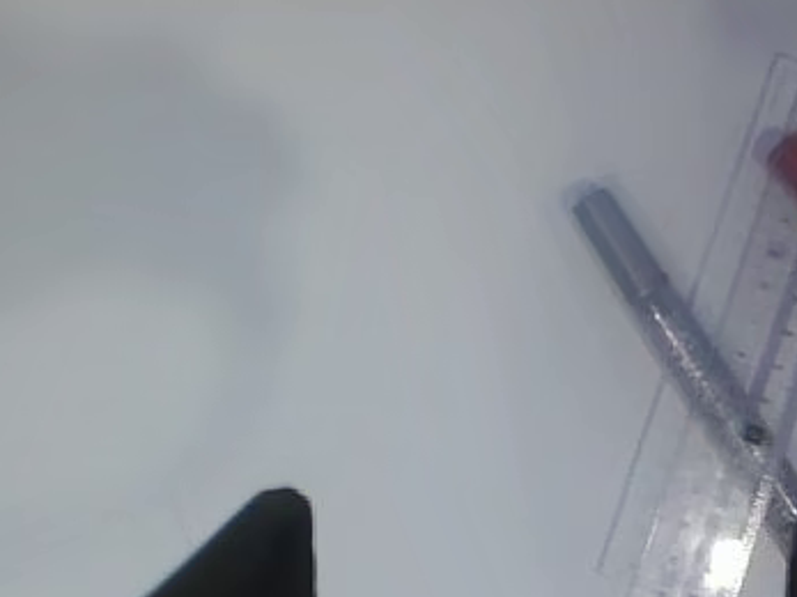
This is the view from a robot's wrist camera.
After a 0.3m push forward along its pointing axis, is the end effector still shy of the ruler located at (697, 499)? no
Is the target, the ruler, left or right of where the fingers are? right
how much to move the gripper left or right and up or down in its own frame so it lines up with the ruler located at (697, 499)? right: 0.044m / down: 0.106m
